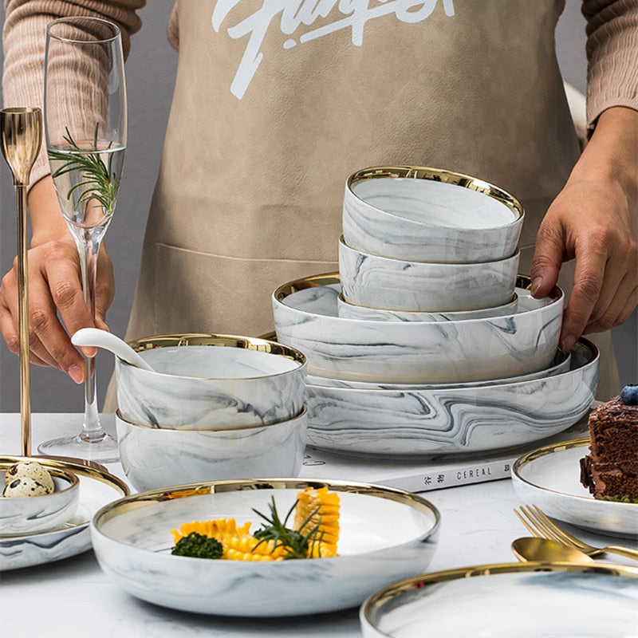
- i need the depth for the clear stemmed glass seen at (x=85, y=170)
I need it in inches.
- 37.0 in
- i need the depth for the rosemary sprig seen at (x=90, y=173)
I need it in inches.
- 37.0 in
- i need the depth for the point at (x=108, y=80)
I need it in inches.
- 38.1 in
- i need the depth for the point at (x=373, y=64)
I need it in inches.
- 45.4 in
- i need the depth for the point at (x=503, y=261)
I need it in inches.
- 36.3 in
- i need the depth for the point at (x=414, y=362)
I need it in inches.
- 35.2 in
